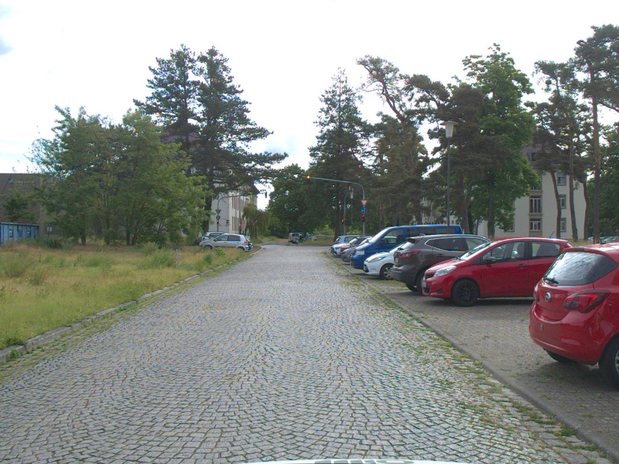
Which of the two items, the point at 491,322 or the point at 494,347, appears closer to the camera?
the point at 494,347

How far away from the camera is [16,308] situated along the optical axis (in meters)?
11.9

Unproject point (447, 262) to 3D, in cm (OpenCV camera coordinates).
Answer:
(323, 68, 1447)

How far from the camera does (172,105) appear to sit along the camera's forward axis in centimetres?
6399

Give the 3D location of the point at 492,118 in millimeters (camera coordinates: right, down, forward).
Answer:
(16924, -10010, 57253)

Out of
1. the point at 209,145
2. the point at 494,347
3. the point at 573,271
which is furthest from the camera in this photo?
the point at 209,145

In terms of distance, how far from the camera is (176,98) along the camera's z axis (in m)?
65.8

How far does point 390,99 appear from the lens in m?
68.4

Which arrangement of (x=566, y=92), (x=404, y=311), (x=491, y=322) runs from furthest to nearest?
(x=566, y=92)
(x=404, y=311)
(x=491, y=322)

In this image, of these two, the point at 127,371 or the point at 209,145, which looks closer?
the point at 127,371

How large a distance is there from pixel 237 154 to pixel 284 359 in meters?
60.3

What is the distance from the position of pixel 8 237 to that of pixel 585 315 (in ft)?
133

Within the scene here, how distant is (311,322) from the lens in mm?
10957

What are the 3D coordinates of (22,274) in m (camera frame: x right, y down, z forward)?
(-9.56, 1.35, 21.20)

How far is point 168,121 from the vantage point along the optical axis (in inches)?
2723

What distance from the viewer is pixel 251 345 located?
859 centimetres

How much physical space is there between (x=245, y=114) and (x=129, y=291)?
54.1m

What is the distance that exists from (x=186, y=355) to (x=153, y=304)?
6933 mm

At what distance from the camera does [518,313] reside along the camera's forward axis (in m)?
12.6

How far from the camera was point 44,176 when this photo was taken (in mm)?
45223

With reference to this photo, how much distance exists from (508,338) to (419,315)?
113 inches

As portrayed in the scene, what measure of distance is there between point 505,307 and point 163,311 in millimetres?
7272
